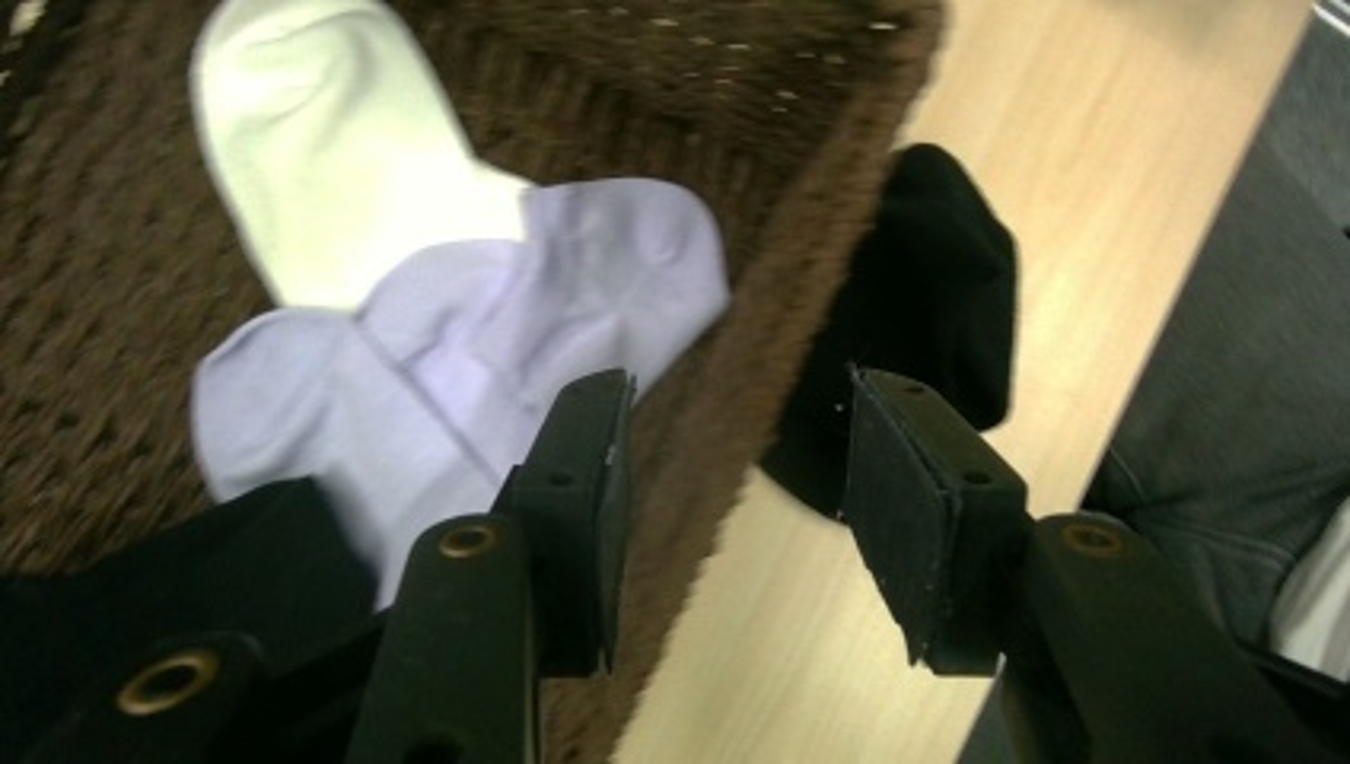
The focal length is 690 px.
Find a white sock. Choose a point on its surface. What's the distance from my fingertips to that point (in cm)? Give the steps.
Where the fingertips would meet: pixel (734, 428), depth ≈ 11.4 cm
White sock: pixel (355, 183), depth ≈ 23.6 cm
Forward = object depth − fingertip depth = 23.6 − 11.4 = 12.2 cm
Right of the fingertips ≈ -11.9 cm
Down from the fingertips ≈ -7.6 cm
Total distance = √(forward² + right² + down²) = √(12.2² + (-11.9)² + (-7.6)²) = 18.7 cm
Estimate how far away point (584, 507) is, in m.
0.072
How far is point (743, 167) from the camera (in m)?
0.261
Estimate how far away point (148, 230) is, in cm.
23.5
